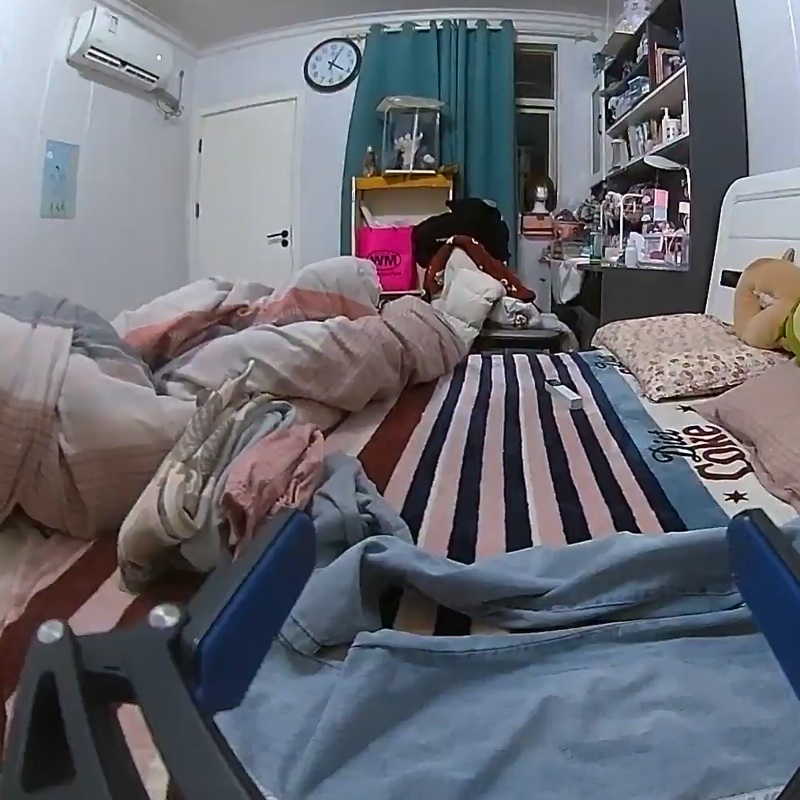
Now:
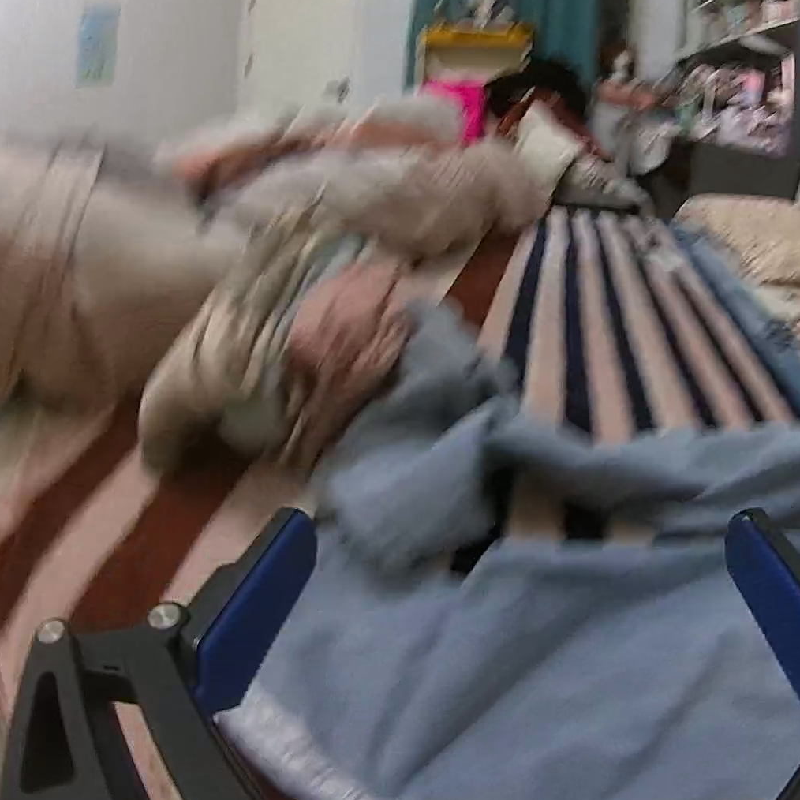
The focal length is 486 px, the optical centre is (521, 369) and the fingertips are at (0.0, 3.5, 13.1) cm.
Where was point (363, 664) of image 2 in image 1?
[283, 718]
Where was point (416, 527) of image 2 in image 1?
[316, 623]
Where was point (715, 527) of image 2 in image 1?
[556, 622]
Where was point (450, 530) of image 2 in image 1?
[342, 626]
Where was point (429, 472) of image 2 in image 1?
[324, 584]
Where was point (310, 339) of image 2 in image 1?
[240, 490]
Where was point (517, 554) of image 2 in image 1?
[380, 635]
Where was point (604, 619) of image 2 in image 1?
[458, 690]
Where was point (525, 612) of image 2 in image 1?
[387, 678]
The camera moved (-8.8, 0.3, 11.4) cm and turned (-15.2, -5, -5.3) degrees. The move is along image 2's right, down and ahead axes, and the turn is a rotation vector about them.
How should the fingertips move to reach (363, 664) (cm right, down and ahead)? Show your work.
Same point in image 1: (283, 718)
Lens distortion: too large to triangulate
Estimated depth ≈ 22.2 cm
Right of the camera ≈ -8.7 cm
Down from the camera ≈ 16.3 cm
Offset = (right, down, depth) − fingertips = (-8.7, 16.3, 22.2) − (0.0, 3.5, 13.1) = (-8.7, 12.8, 9.1) cm
Between the fingers? no
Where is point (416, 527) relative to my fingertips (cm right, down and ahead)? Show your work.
Same point in image 1: (316, 623)
Lens distortion: too large to triangulate
Estimated depth ≈ 27.1 cm
Right of the camera ≈ -6.2 cm
Down from the camera ≈ 9.3 cm
Offset = (right, down, depth) − fingertips = (-6.2, 9.3, 27.1) − (0.0, 3.5, 13.1) = (-6.2, 5.8, 14.0) cm
Between the fingers? no
